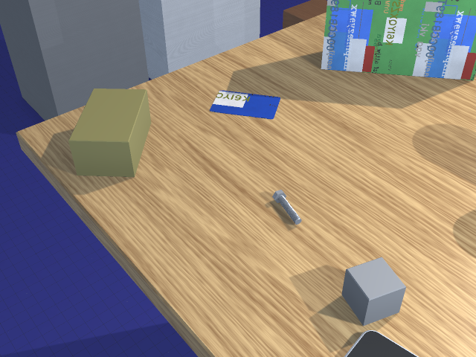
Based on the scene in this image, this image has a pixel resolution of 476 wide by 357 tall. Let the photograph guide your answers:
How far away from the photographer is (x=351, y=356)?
17.79 inches

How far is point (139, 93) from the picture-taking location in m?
0.682

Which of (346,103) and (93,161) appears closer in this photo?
(93,161)

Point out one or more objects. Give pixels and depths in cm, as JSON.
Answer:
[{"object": "block", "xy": [372, 291], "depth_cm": 46.6}, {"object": "bolt", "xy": [286, 206], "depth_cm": 58.6}]

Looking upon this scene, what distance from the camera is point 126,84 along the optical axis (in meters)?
2.330

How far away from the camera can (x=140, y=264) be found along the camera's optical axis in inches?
21.25

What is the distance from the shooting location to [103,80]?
2247mm

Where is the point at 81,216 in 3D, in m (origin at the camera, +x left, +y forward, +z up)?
(0.173, 0.622, -0.042)

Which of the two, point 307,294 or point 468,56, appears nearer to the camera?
point 307,294

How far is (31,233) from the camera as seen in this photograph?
6.184ft

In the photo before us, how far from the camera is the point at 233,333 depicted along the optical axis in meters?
0.479

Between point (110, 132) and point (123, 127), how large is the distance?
1.6 centimetres

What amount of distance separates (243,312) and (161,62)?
2.124 meters

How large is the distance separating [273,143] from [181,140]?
0.112 metres

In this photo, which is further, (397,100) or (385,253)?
(397,100)

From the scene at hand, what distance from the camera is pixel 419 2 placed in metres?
0.735

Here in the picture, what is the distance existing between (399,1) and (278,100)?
0.203 m

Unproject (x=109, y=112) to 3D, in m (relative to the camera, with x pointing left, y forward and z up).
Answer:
(0.148, 0.650, 0.076)
